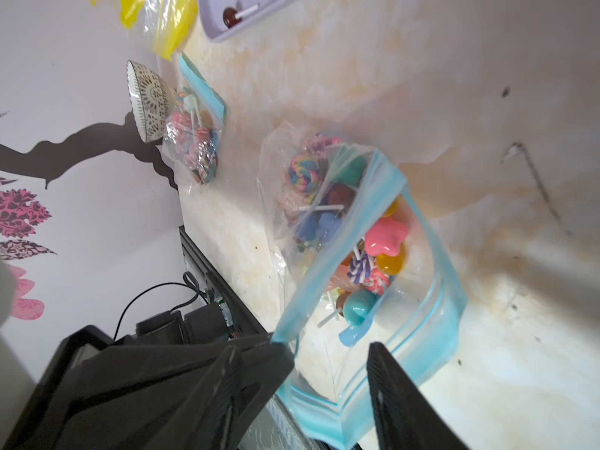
How far into the scene is pixel <535, 404>, counting from the camera? It's about 108 mm away.
How far away does pixel <181, 260> sit from the point where this was shot? 678 mm.
In this picture, how far from the camera is pixel <359, 311>? Looks like 160 mm.
Quick check: how far is pixel <357, 106> from pixel <181, 260>? Just about 654 mm.
In this image, which is closer: pixel <414, 75> or pixel <364, 80>? Pixel <414, 75> is in front.
Is it more than 190 mm from the camera to pixel <363, 45>? Answer yes or no. no
How far is pixel <357, 106> from where the picture was taken? Its depth is about 146 mm.
